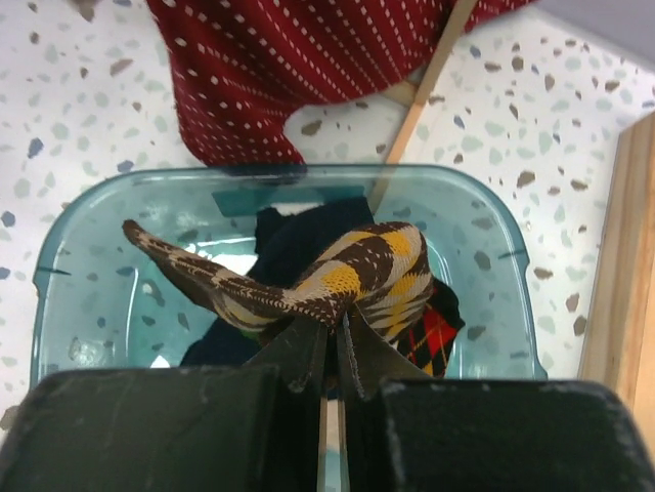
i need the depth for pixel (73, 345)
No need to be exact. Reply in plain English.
Depth: 33 cm.

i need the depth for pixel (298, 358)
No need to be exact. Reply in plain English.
Depth: 8 cm.

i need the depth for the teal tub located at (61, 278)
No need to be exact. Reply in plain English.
Depth: 29 cm.

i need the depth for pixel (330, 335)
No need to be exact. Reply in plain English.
Depth: 10 cm.

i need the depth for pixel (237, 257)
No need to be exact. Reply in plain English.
Depth: 38 cm.

